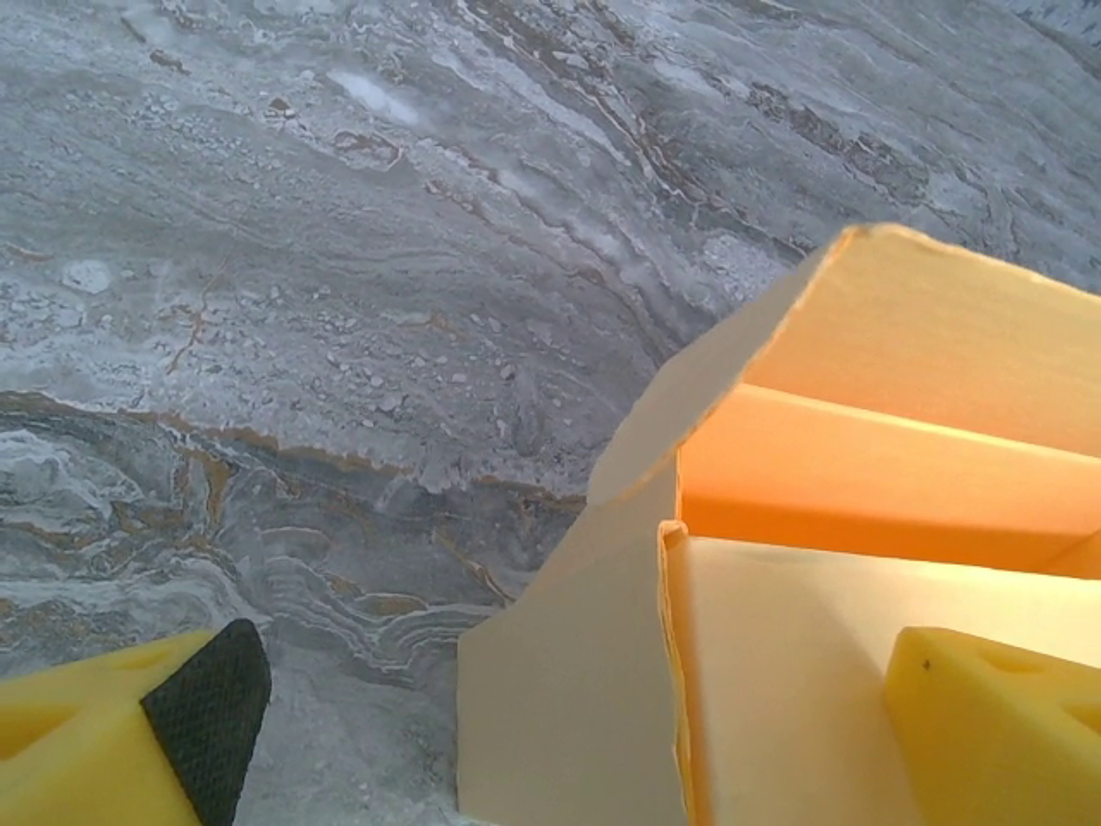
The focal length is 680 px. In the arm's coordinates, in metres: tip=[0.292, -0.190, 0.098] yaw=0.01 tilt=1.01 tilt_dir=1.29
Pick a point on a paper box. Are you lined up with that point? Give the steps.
Paper box: at (866, 463)
Going straight down, the gripper lands at: (424, 714)
Error right in the image ≈ 0.066 m
Error up in the image ≈ 0.042 m
Image right, in the arm's axes = (cos(yaw), sin(yaw)) = (cos(0.01), sin(0.01)) = (1.000, 0.010)
Image up, in the arm's axes = (-sin(yaw), cos(yaw)) = (-0.010, 1.000)
Move = error right × image right + error up × image up = 0.066 × (1.000, 0.010) + 0.042 × (-0.010, 1.000) = (0.066, 0.043) m
New position = tip + move = (0.292, -0.190) + (0.066, 0.043) = (0.358, -0.147) m
Distance to move = √(0.066² + 0.043²) = 0.079 m
Lined up (within 0.02 m)? 0.079 ≥ 0.02, so no
